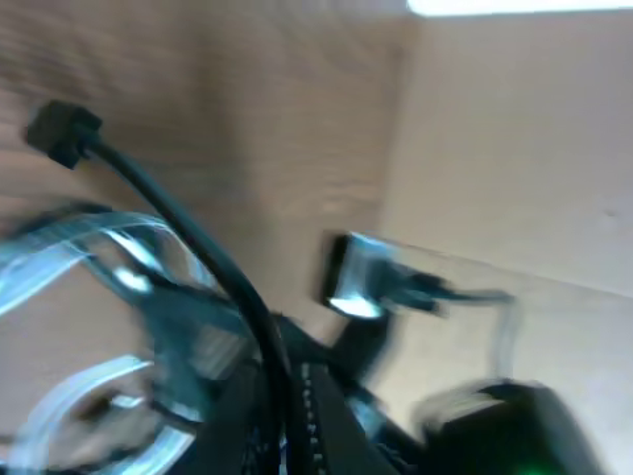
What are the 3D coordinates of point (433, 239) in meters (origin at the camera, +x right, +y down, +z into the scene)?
(0.212, 0.004, 0.802)

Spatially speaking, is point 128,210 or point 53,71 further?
point 128,210

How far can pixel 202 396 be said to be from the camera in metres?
0.18

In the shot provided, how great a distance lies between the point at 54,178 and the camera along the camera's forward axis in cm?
24.8

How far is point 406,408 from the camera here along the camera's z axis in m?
0.85

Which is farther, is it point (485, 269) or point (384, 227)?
point (384, 227)

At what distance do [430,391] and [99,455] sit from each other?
67.2 cm

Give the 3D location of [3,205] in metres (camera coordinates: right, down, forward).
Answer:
(-0.174, -0.018, 0.224)

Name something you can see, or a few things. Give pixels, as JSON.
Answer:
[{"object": "black cable", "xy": [176, 210]}, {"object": "white cable", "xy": [4, 269]}, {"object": "small plug", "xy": [63, 129]}]

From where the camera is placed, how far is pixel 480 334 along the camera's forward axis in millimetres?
782

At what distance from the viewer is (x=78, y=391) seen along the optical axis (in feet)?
0.94

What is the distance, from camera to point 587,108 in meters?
0.68

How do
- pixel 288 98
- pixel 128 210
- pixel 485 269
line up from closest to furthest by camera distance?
pixel 128 210 → pixel 288 98 → pixel 485 269

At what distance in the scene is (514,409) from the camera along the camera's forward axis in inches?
8.11

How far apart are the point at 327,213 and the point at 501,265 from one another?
1.116ft

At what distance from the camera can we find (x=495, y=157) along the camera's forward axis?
2.438 feet

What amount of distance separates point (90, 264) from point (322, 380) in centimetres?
25.4

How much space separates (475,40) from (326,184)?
0.39 metres
